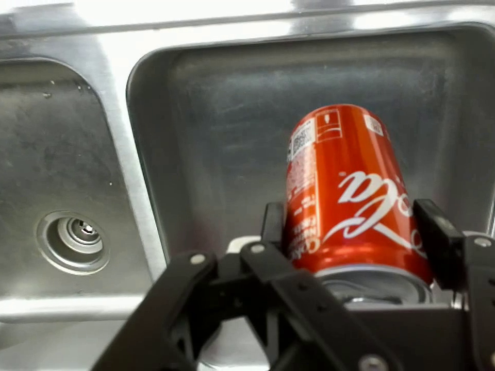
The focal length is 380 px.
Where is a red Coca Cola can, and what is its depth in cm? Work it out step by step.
Position in the image: (353, 154)
Endpoints: (285, 231), (407, 193)
Size in the image = √((407 - 285)² + (231 - 193)²) = 128 px
Real size ≈ 4.8 cm
Depth = focal length × real size / size in the image = 380 × 4.8 / 128 = 14.2 cm
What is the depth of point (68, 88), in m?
0.465
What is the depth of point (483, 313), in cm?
8.4
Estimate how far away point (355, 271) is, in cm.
11.4
